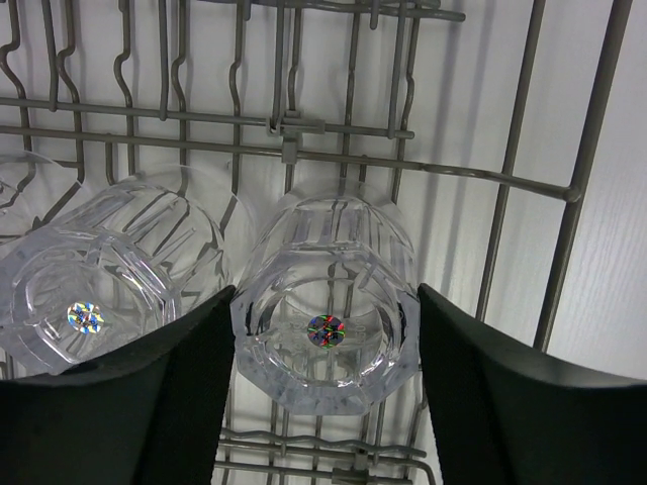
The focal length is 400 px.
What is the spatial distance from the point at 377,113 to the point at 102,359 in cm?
16.7

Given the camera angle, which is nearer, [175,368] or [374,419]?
[175,368]

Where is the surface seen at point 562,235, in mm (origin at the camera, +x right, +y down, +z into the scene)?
(123, -5, 208)

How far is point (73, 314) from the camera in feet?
0.46

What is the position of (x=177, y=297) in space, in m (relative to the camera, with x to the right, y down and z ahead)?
(-0.054, 0.019, 0.140)

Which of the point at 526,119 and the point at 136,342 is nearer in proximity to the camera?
the point at 136,342

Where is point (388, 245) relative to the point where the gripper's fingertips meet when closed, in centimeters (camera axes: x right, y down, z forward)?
(2.4, -1.8, 0.2)

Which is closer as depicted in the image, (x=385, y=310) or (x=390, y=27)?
(x=385, y=310)

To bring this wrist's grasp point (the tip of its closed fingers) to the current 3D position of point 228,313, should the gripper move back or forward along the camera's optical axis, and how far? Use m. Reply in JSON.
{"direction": "back", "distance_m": 0.021}

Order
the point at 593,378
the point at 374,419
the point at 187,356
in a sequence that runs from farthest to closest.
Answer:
the point at 374,419
the point at 187,356
the point at 593,378

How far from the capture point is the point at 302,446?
25.4 centimetres

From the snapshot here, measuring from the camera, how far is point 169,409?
8.1 centimetres

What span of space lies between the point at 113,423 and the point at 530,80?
21.9 cm

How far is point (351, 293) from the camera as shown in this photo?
131mm

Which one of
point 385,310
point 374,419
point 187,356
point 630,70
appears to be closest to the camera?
point 187,356

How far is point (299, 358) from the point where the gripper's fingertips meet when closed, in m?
0.03

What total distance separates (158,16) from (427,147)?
0.15 meters

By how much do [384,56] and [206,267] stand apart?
0.438ft

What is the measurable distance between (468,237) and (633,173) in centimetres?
8.9

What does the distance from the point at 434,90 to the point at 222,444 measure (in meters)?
0.25

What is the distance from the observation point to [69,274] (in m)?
0.13

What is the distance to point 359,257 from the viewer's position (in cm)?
12.7

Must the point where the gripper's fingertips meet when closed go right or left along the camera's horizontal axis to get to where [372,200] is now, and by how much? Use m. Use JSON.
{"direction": "right", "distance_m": 0.025}

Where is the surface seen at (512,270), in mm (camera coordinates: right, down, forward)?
(101, 14, 219)

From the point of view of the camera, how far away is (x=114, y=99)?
0.684ft

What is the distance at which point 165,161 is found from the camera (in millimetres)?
215

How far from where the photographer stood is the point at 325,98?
20.2 centimetres
